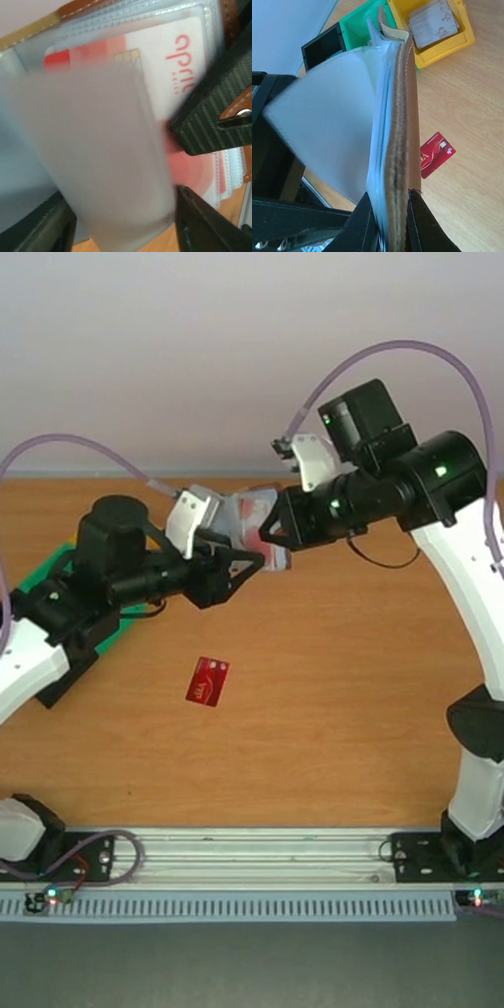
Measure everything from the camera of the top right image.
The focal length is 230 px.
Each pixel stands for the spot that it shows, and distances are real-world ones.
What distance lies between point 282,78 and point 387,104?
3.17 inches

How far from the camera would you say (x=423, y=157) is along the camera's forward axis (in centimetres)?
45.8

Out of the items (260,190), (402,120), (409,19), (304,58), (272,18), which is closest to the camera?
(402,120)

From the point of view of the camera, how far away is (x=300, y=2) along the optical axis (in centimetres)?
65.2

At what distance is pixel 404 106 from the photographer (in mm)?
97

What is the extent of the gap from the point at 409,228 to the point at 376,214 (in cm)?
1.5

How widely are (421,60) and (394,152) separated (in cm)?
39.5

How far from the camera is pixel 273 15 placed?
620 millimetres

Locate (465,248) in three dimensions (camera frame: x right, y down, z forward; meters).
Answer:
(0.154, 0.215, 0.398)

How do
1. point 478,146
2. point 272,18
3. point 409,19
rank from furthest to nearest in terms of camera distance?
point 272,18, point 409,19, point 478,146

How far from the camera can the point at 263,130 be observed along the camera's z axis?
5.22 inches

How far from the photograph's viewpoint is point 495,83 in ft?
1.348

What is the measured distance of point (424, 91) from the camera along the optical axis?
478mm

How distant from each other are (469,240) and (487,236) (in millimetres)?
31

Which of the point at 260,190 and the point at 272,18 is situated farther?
the point at 272,18

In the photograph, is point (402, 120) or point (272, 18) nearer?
point (402, 120)

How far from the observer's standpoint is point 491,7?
1.424ft

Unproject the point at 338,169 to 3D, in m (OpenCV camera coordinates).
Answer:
(-0.025, 0.028, 0.149)

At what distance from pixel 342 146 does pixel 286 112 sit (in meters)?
0.039

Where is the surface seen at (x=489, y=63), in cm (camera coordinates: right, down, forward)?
(21.2, -11.8, 42.2)

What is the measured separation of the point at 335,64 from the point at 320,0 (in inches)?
26.13

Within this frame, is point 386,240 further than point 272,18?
No

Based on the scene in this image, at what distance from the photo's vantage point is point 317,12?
0.705m
